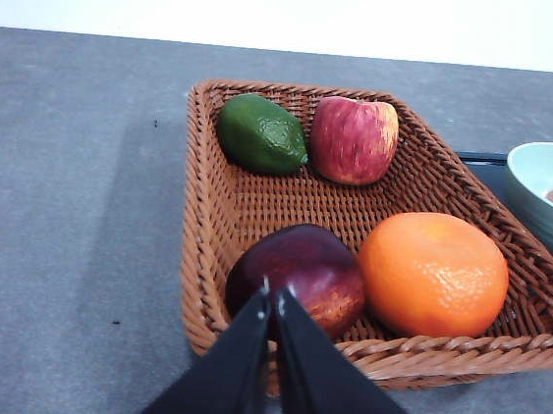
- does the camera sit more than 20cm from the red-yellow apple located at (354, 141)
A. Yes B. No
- A.
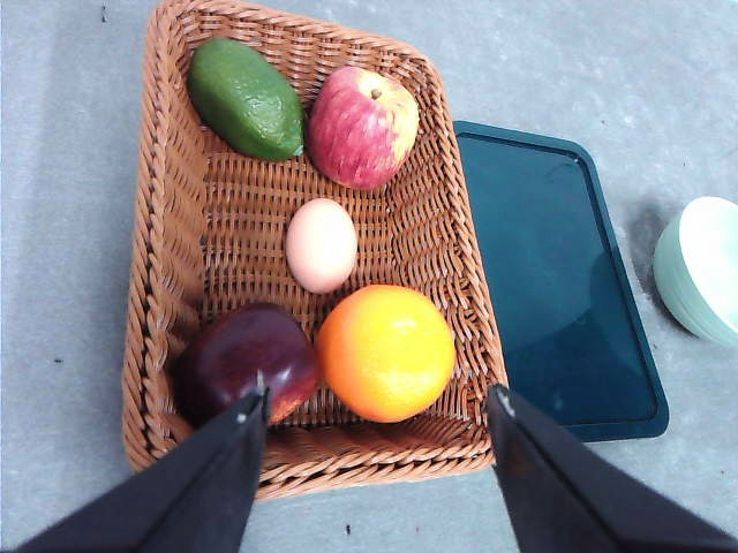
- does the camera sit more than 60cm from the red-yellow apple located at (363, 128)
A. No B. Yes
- A.
